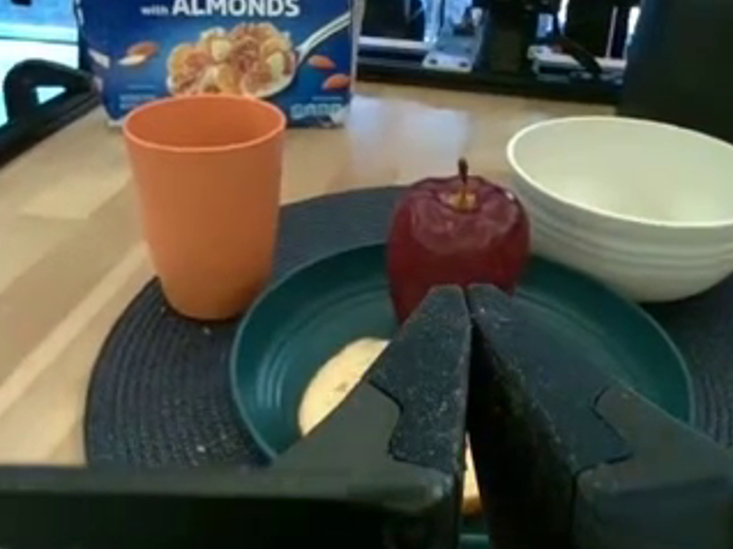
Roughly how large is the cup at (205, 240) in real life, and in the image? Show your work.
Physical span ≈ 12.1 cm
Edge pixels: (205, 95), (205, 319)
Apparent span = 319 - 95 = 224 px
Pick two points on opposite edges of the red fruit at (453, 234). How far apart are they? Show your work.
Physical span ≈ 6.7 cm
Edge pixels: (387, 253), (523, 215)
Apparent span = √((523 - 387)² + (253 - 215)²) = 141 px
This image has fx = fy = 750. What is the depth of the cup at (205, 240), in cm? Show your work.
Distance = focal length × physical span / apparent span = 750 × 12.1 / 224 = 40.5 cm
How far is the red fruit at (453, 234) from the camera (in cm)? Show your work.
Distance = focal length × physical span / apparent span = 750 × 6.7 / 141 = 35.6 cm
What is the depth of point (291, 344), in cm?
36.8
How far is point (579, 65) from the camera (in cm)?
80.5
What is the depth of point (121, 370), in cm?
36.2
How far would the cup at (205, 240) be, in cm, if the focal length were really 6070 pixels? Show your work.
Distance = focal length × physical span / apparent span = 6070 × 12.1 / 224 = 327.9 cm
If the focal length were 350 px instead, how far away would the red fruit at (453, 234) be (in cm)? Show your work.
Distance = focal length × physical span / apparent span = 350 × 6.7 / 141 = 16.6 cm
